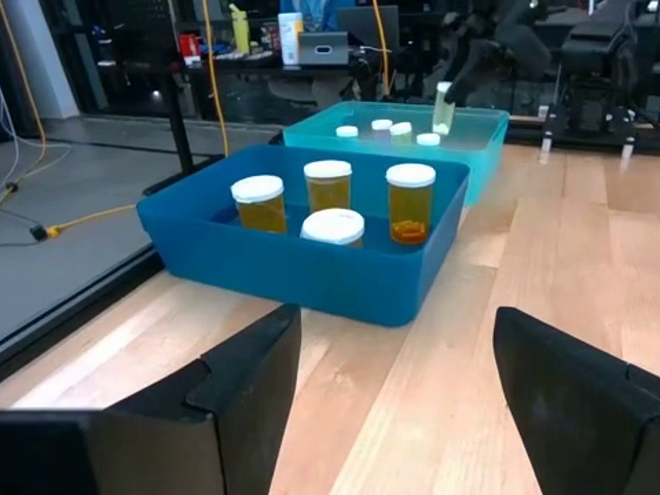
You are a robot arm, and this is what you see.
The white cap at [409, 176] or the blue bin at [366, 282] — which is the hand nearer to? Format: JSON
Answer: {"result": "blue bin"}
